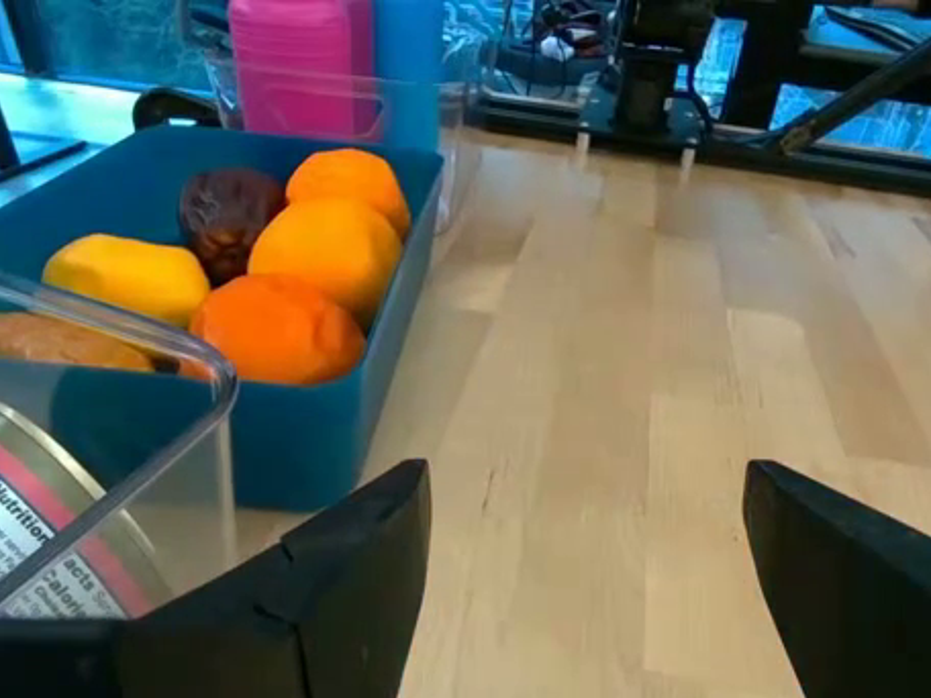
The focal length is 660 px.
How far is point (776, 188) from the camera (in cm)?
66.4
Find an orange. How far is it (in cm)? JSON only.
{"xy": [348, 172], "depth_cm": 41.3}
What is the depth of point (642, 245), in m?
0.530
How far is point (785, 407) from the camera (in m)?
0.382
